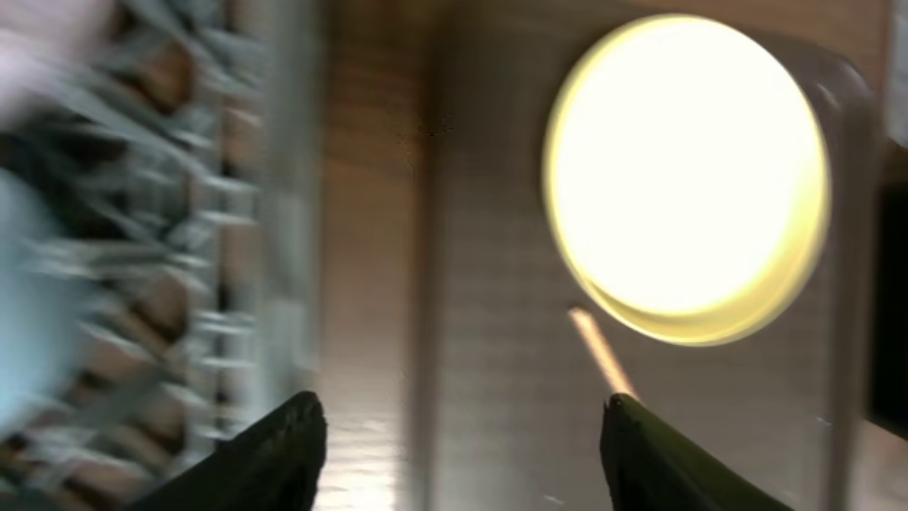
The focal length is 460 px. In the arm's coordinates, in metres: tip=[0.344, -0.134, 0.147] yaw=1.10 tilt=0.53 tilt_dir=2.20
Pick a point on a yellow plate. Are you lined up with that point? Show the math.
Yellow plate: at (685, 162)
Where the gripper would land: (380, 322)
Error right in the image ≈ 0.184 m
Error up in the image ≈ 0.094 m
Image right, in the arm's axes = (cos(yaw), sin(yaw)) = (cos(1.10), sin(1.10)) = (0.454, 0.891)
Image up, in the arm's axes = (-sin(yaw), cos(yaw)) = (-0.891, 0.454)
Move = error right · image right + error up · image up = 0.184 · (0.454, 0.891) + 0.094 · (-0.891, 0.454) = (0.000, 0.207) m
Target = tip + move = (0.344, -0.134) + (0.000, 0.207) = (0.344, 0.073) m
Distance to move = √(0.000² + 0.207²) = 0.207 m
Lined up (within 0.02 m)? 0.207 ≥ 0.02, so no
